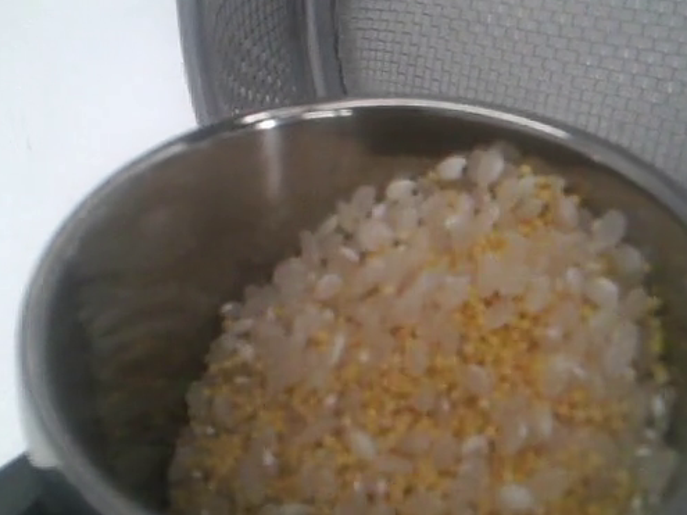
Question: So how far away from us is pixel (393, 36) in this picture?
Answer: It's about 18.2 cm away.

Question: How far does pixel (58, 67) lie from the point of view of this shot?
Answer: Approximately 28.4 cm.

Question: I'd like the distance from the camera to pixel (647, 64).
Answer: Close to 14.3 cm.

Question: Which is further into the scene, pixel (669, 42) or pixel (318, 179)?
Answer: Pixel (669, 42) lies farther out.

